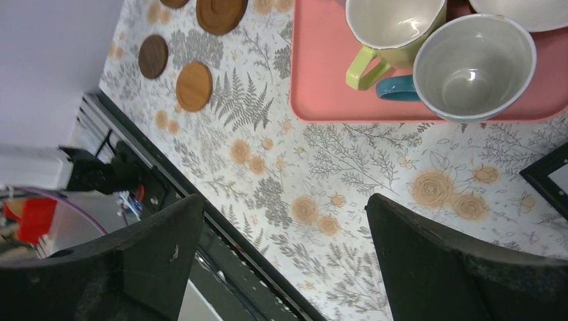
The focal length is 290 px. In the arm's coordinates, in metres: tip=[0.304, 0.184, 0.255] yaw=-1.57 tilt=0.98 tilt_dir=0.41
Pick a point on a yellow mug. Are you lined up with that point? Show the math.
Yellow mug: at (393, 25)
Where the gripper would land, going straight down: (390, 176)
Gap right in the picture ≈ 0.026 m
Gap up in the picture ≈ 0.140 m
Picture right, in the arm's axes = (cos(yaw), sin(yaw)) = (cos(-1.57), sin(-1.57)) = (0.001, -1.000)
Picture up, in the arm's axes = (-sin(yaw), cos(yaw)) = (1.000, 0.001)
Move = gap right × picture right + gap up × picture up = 0.026 × (0.001, -1.000) + 0.140 × (1.000, 0.001) = (0.140, -0.026) m
Target = tip + move = (0.304, 0.184) + (0.140, -0.026) = (0.444, 0.158) m
Length of the move = √(0.140² + (-0.026)²) = 0.142 m
Lined up (within 0.02 m)? 0.142 ≥ 0.02, so no
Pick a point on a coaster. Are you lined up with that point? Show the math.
Coaster: at (194, 87)
Where the gripper would land, going straight down: (390, 176)
Gap right in the picture ≈ -0.338 m
Gap up in the picture ≈ 0.156 m
Picture right, in the arm's axes = (cos(yaw), sin(yaw)) = (cos(-1.57), sin(-1.57)) = (0.001, -1.000)
Picture up, in the arm's axes = (-sin(yaw), cos(yaw)) = (1.000, 0.001)
Move = gap right × picture right + gap up × picture up = -0.338 × (0.001, -1.000) + 0.156 × (1.000, 0.001) = (0.156, 0.338) m
Target = tip + move = (0.304, 0.184) + (0.156, 0.338) = (0.460, 0.522) m
Length of the move = √(0.156² + 0.338²) = 0.372 m
Lined up (within 0.02 m)? 0.372 ≥ 0.02, so no
